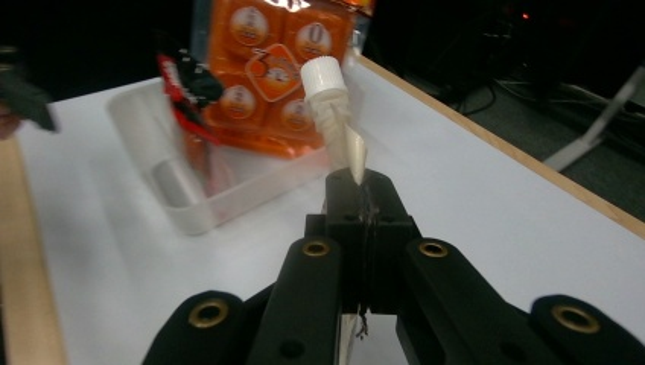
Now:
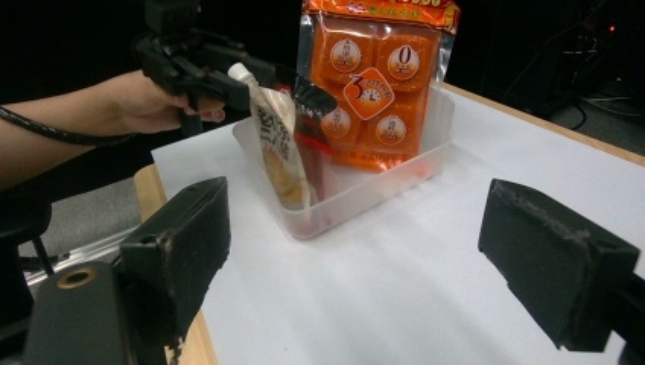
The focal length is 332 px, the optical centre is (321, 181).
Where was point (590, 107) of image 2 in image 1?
[500, 88]
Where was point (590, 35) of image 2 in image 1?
[507, 20]
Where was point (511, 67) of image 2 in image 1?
[437, 43]
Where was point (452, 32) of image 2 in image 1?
[368, 14]
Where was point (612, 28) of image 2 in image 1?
[525, 16]
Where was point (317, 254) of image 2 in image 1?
[206, 252]
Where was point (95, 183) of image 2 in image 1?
out of view
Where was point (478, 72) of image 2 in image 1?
[407, 44]
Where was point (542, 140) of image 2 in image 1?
[447, 133]
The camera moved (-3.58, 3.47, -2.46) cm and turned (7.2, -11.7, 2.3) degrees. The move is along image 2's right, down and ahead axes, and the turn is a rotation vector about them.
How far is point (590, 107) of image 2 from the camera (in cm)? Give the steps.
Same point in image 1: (500, 88)
Lens distortion: small
Corrected for the turn = (500, 88) rotated by (-7.2, 11.7, -2.3) degrees = (588, 112)
Parallax in y = 112 - 107 = 5 px, too small to triangulate
Estimated depth ≈ 164.6 cm
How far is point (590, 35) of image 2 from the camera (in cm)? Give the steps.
Same point in image 1: (507, 20)
Lens distortion: small
Corrected for the turn = (507, 20) rotated by (-7.2, 11.7, -2.3) degrees = (587, 41)
Parallax in y = 41 - 35 = 6 px, too small to triangulate
Estimated depth ≈ 149.1 cm
